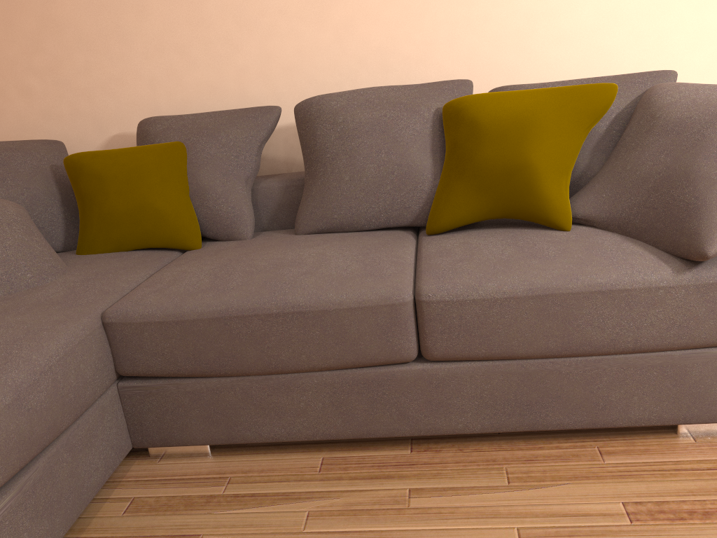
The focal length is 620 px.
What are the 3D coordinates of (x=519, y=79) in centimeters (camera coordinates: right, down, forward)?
(77, -91, 297)

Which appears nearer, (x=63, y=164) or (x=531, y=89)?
(x=531, y=89)

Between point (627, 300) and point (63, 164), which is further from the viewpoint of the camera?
point (63, 164)

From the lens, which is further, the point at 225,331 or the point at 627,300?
the point at 225,331

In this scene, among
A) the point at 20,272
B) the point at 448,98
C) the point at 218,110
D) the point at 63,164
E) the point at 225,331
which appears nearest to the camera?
the point at 225,331

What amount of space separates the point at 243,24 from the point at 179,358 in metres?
1.82

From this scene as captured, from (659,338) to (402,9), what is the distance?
1.94m

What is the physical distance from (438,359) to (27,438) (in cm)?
114

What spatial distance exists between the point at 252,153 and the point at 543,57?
56.8 inches

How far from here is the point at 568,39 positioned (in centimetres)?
290

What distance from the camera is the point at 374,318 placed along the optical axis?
1.86m

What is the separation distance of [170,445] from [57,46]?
2.22 meters

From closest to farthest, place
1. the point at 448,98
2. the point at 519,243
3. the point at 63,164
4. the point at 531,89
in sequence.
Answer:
the point at 519,243
the point at 531,89
the point at 448,98
the point at 63,164

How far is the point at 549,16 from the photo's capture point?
2.88 metres

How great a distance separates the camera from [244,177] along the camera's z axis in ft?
8.92

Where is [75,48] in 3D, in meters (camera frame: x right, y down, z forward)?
(-1.44, -1.12, 3.15)

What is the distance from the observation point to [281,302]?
1882 mm

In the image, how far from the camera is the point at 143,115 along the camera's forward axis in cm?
322

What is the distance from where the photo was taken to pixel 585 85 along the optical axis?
2.19 m

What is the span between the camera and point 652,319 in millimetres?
1763

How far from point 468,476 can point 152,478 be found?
1.01 metres

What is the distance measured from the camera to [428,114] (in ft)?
8.20

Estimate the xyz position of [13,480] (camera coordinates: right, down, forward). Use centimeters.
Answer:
(-87, 53, 156)
